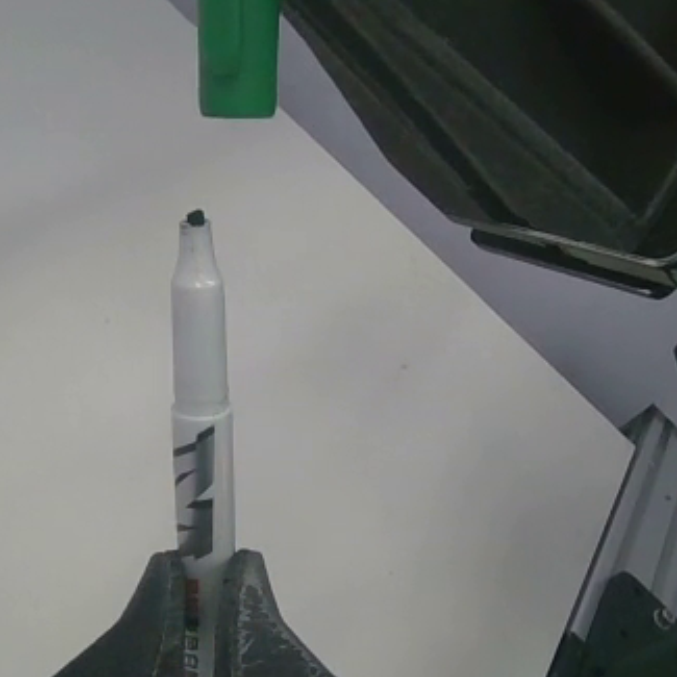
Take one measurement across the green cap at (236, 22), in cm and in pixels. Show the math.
Physical size ≈ 1.1 cm
Edges: (198, 22), (278, 22)
Apparent size = 278 - 198 = 80 px
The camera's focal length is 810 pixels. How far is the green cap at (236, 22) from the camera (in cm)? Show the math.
Depth = focal length · physical size / apparent size = 810 · 1.1 / 80 = 11.1 cm
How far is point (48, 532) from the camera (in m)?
0.34
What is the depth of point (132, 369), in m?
0.41
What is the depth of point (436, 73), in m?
0.11
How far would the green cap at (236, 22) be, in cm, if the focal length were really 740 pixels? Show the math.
Depth = focal length · physical size / apparent size = 740 · 1.1 / 80 = 10.2 cm
